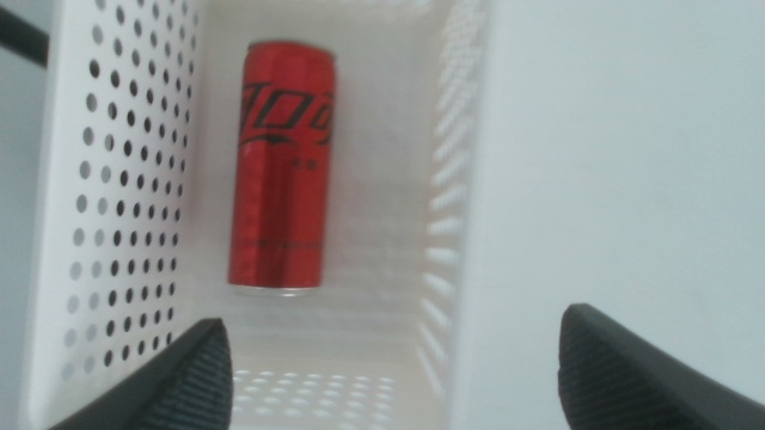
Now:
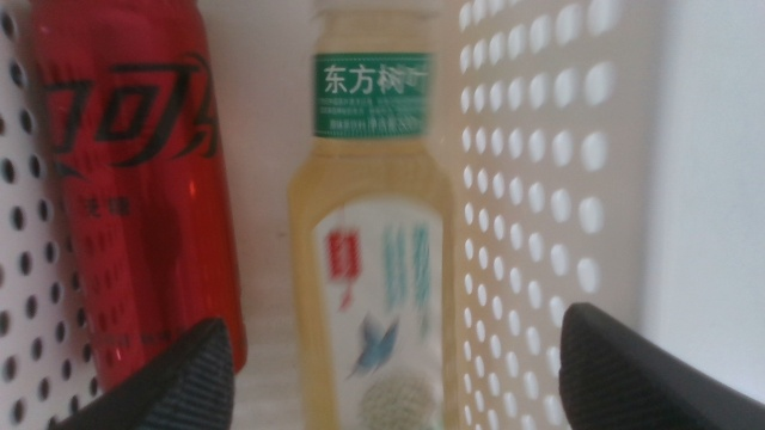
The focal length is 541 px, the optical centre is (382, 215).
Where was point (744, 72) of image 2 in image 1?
[648, 108]
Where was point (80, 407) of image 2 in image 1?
[175, 290]
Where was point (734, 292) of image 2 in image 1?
[652, 271]
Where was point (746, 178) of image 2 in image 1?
[655, 184]
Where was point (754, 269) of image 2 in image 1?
[668, 254]
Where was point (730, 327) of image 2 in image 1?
[651, 300]
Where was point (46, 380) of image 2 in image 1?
[160, 257]
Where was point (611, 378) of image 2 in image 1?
on the gripper
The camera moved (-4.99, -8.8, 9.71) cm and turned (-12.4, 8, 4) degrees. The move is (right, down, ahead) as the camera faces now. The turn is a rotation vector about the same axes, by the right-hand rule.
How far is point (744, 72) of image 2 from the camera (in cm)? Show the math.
Same point in image 1: (648, 108)
Lens distortion: small
With the camera's turn undone = (648, 108) rotated by (12.4, -8, -4) degrees = (562, -28)
Disparity in x = 562 - 744 = -182 px
Pixels from centre = 562 - 382 = 180 px
Depth = (focal length × move right - pixels from centre × move ahead) / disparity = (541 × (-4.99) - 180 × 9.71) / (-182) = (-2699.59 - 1747.8) / (-182) = -4447.39 / (-182) = 24.4 cm
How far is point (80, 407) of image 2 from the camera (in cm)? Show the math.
Same point in image 1: (175, 290)
Lens distortion: small
With the camera's turn undone = (175, 290) rotated by (12.4, -8, -4) degrees = (87, 191)
Disparity in y = 191 - 407 = -216 px
Pixels from centre = 191 - 215 = -24 px
Depth = (focal length × move down - pixels from centre × move ahead) / disparity = (541 × (-8.8) - (-24) × 9.71) / (-216) = (-4760.8 - (-233.04)) / (-216) = -4527.76 / (-216) = 21.0 cm
